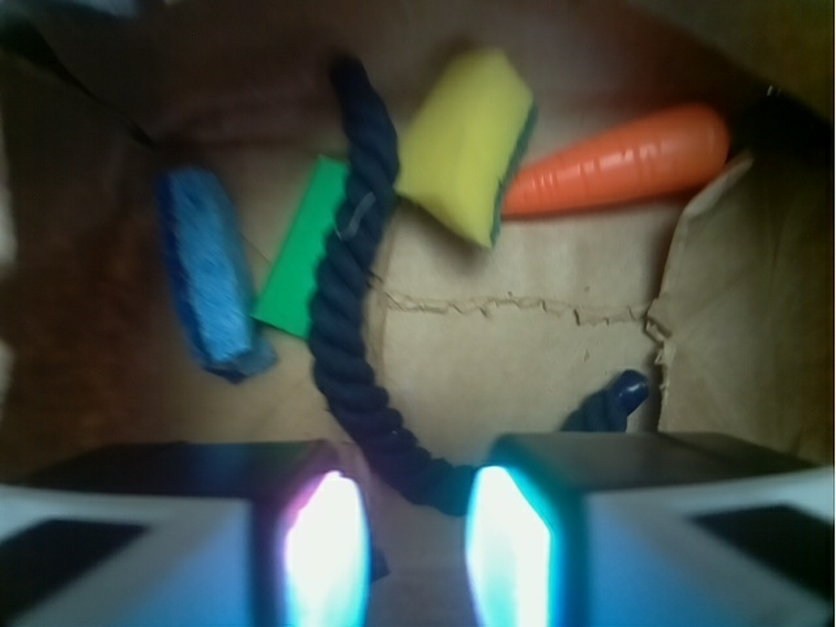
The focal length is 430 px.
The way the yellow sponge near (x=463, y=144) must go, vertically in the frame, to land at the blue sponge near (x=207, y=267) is down.
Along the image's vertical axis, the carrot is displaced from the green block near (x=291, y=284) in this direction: up.
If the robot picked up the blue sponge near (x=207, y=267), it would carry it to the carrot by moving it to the right in the frame.
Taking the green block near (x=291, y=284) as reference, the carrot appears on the right side in the photo.
